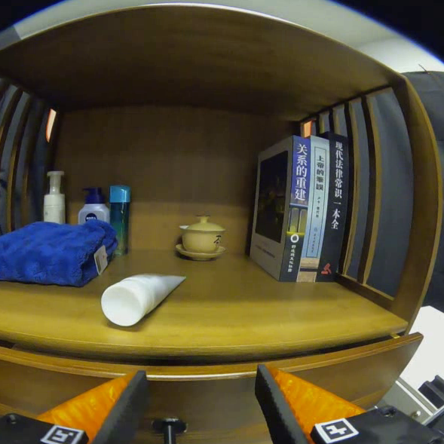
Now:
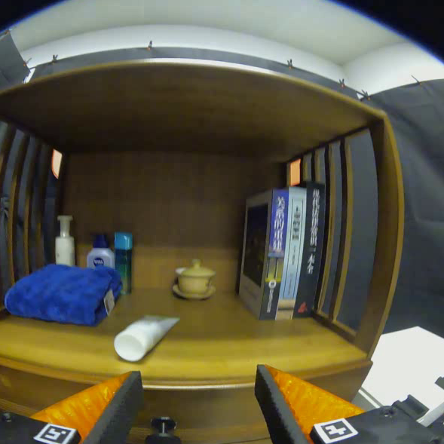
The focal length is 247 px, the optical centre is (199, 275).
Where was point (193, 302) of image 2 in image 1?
[199, 262]
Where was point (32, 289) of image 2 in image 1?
[11, 246]
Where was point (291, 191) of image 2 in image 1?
[313, 140]
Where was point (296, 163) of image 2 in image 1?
[311, 122]
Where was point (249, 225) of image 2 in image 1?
[262, 180]
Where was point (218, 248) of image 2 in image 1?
[226, 205]
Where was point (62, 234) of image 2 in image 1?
[51, 191]
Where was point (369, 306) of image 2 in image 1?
[409, 265]
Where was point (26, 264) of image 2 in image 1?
[8, 225]
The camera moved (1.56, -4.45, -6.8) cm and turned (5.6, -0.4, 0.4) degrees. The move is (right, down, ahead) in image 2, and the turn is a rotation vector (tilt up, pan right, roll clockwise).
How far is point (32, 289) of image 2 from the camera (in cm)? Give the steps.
Same point in image 1: (11, 246)
Lens distortion: too large to triangulate
Estimated depth ≈ 35.0 cm
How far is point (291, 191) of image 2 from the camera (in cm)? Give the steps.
Same point in image 1: (313, 140)
Lens distortion: too large to triangulate
Estimated depth ≈ 38.6 cm
